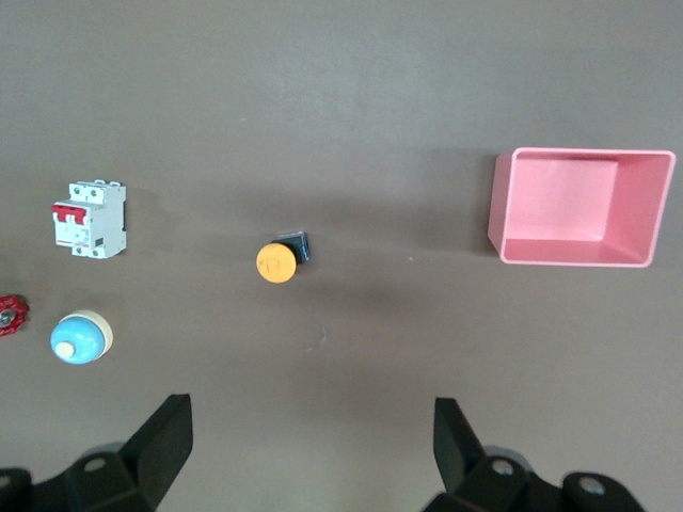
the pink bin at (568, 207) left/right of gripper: Right.
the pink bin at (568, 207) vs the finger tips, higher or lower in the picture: Higher.
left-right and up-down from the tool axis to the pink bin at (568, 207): Right: 10.2 in / up: 3.2 in.
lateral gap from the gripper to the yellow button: Left: 2.1 in.
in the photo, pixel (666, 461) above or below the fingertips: Below.
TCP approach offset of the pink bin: 11.6 in.
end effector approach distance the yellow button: 9.4 in.
